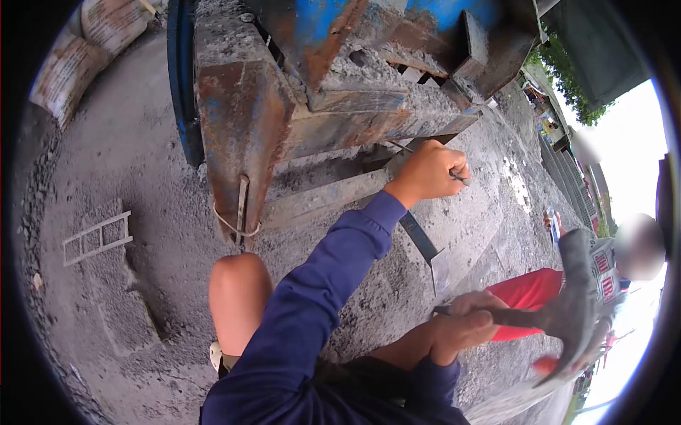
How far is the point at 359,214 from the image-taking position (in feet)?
1.008

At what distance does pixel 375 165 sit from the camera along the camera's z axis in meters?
0.746

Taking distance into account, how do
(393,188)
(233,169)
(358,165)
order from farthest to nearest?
(358,165)
(393,188)
(233,169)

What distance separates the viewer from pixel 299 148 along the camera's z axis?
0.195 meters

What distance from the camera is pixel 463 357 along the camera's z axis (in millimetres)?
790

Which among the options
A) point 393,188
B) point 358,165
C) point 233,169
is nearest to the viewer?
point 233,169

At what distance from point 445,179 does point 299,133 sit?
7.82 inches

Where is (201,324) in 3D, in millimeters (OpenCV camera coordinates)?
(-400, 330, 454)

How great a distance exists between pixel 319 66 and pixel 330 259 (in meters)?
0.233

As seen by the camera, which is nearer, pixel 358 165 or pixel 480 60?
pixel 480 60

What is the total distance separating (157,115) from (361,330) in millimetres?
1134

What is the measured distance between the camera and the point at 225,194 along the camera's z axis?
0.314 metres

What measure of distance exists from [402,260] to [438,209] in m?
0.395

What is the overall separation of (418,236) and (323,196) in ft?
1.417

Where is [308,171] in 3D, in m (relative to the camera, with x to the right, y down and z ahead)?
(-0.127, -0.138, 0.797)

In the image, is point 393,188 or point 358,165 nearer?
point 393,188

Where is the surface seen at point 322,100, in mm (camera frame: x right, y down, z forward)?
(-14, -77, 141)

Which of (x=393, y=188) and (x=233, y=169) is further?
(x=393, y=188)

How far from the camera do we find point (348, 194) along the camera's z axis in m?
0.532

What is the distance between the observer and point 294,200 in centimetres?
46.4

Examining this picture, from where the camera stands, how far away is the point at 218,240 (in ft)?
1.878

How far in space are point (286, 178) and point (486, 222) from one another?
1.327 metres

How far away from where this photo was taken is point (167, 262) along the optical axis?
1.574 feet
